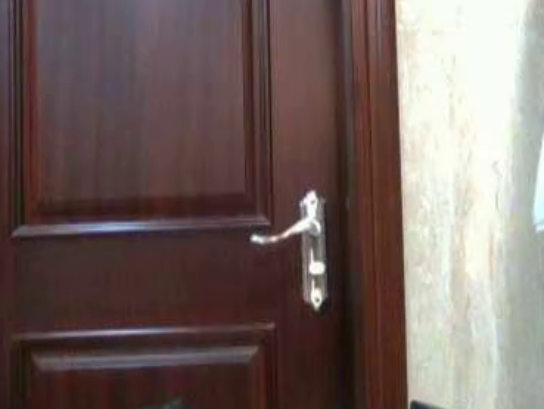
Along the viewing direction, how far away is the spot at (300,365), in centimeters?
79.5 centimeters

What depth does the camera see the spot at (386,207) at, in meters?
0.704 meters

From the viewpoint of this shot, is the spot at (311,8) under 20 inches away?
No

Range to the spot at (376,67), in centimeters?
72.6 centimeters

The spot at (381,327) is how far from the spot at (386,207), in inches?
5.1 inches

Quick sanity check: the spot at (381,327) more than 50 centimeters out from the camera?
Yes

